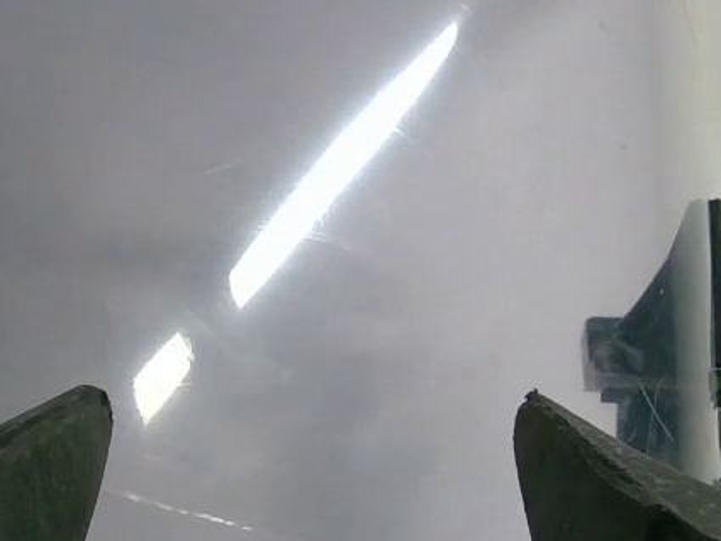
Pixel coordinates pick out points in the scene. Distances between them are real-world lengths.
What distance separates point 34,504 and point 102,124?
658 mm

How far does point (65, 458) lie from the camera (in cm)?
12.3

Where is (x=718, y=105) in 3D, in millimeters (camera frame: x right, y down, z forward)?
(400, -183, 841)

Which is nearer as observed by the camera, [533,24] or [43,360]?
[43,360]

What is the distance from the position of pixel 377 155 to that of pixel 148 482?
391 mm

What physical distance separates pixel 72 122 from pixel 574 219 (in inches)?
19.85

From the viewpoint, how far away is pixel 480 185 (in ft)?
2.42

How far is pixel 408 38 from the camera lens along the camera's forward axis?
2.429 ft

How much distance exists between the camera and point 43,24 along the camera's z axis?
0.71 metres

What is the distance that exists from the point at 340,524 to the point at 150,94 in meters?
0.46

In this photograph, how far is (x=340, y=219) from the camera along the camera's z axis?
2.374 ft

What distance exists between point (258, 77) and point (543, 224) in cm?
31.7

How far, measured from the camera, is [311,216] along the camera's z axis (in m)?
0.72

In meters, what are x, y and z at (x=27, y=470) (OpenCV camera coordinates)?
(-0.050, 0.030, 0.107)

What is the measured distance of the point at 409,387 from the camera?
71.9cm

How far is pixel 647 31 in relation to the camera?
76.7 cm

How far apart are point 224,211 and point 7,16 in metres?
0.28

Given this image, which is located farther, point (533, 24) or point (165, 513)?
point (533, 24)

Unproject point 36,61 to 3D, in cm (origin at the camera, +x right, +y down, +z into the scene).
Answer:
(-31.4, -20.2, 71.0)

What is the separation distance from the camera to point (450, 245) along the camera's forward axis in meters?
0.73
